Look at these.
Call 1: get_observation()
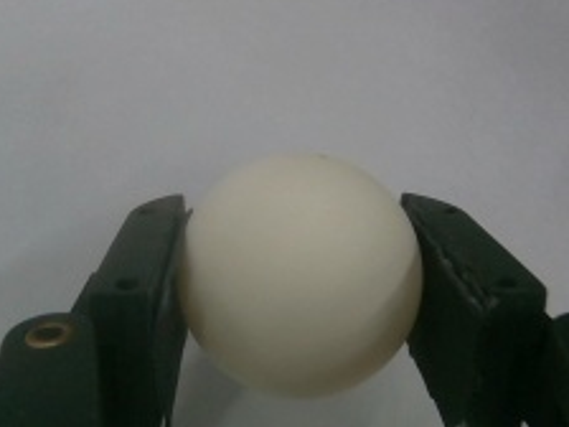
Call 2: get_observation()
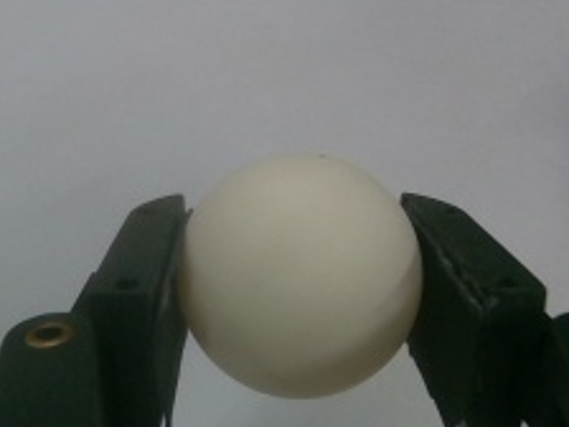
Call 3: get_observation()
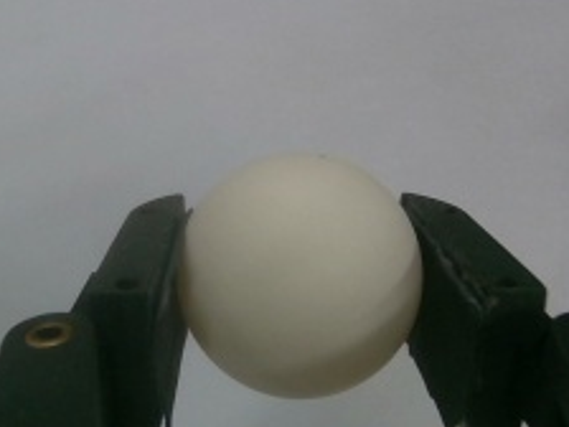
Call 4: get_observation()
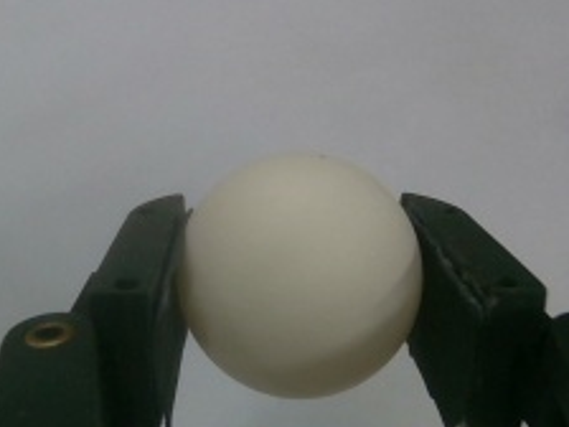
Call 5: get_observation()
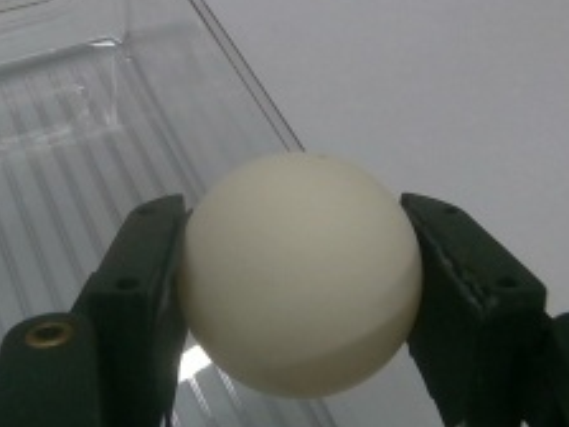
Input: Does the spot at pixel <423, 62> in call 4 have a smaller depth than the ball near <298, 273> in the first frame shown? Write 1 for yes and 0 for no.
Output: 0
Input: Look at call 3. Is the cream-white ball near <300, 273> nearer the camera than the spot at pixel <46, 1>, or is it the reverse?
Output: The cream-white ball near <300, 273>
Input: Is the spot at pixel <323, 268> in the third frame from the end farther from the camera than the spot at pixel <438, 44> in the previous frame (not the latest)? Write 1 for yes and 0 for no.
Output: 0
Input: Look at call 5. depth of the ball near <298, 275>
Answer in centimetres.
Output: 6.9 cm
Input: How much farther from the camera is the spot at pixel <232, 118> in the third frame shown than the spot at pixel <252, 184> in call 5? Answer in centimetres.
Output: 21.0 cm
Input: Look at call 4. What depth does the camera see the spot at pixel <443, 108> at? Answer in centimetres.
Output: 32.9 cm
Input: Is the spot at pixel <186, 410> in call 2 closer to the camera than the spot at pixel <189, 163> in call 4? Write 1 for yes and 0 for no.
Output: 1
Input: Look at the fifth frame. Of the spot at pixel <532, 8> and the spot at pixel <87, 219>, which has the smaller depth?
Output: The spot at pixel <87, 219>
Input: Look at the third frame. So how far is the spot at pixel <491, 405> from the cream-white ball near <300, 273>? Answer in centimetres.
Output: 3.2 cm
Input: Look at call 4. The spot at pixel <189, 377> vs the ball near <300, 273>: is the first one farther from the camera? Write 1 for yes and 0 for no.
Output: 1
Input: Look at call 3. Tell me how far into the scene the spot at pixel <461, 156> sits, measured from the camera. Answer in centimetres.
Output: 31.3 cm
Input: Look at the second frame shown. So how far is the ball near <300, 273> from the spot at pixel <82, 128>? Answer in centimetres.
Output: 21.1 cm
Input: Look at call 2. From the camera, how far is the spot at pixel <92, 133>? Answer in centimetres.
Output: 25.0 cm
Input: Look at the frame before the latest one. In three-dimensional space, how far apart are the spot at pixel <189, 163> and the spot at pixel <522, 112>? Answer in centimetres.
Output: 20.9 cm
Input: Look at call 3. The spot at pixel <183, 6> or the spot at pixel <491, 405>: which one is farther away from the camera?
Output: The spot at pixel <183, 6>
